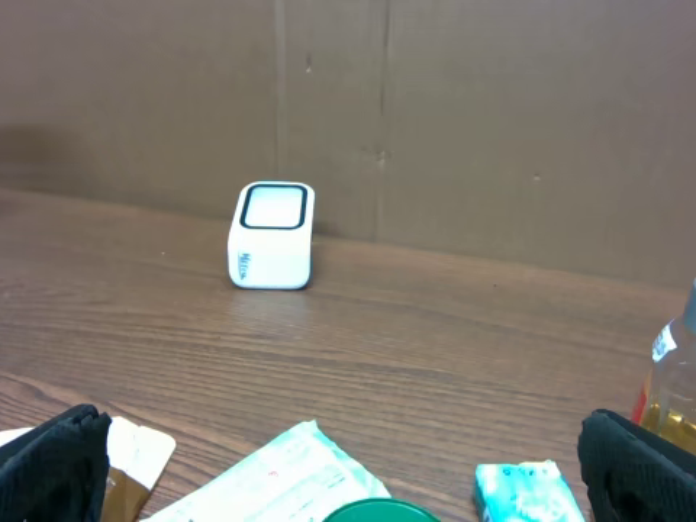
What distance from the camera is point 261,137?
651 mm

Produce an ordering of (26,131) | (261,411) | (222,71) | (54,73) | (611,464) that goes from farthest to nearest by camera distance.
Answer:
(26,131), (54,73), (222,71), (261,411), (611,464)

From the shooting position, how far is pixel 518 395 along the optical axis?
378 mm

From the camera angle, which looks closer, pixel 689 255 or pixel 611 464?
pixel 611 464

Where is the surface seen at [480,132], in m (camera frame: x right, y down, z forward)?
(0.158, -0.153, 0.556)

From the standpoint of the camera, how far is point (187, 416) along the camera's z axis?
0.349 m

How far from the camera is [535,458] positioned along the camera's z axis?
0.320 metres

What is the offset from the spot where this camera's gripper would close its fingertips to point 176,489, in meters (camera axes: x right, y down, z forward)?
(-0.108, 0.108, 0.198)

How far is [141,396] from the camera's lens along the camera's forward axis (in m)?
0.367

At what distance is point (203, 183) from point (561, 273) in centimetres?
52.2

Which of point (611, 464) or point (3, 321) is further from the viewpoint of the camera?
point (3, 321)

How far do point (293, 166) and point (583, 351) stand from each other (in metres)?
0.427

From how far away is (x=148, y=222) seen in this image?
2.296 ft

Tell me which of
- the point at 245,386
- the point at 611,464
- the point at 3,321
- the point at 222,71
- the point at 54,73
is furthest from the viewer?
the point at 54,73

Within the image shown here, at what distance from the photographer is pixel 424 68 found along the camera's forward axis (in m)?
0.547

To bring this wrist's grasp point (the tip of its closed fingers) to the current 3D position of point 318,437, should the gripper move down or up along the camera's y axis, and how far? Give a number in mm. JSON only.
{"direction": "down", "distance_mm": 80}

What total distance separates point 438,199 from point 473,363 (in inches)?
10.08

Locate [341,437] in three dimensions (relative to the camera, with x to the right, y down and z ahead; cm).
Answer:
(-0.4, 12.5, 33.4)

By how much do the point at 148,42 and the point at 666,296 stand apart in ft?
2.432

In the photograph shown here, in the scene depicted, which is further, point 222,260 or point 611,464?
point 222,260

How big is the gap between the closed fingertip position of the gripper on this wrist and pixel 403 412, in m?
0.279

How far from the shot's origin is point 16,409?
351mm

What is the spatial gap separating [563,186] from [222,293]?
412 millimetres

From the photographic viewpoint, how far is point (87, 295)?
1.656 feet

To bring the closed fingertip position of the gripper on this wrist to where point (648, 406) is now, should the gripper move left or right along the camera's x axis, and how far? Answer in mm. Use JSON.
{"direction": "right", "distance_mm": 156}

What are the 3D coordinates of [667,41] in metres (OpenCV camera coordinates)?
(0.322, -0.221, 0.462)

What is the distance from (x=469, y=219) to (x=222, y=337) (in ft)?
1.119
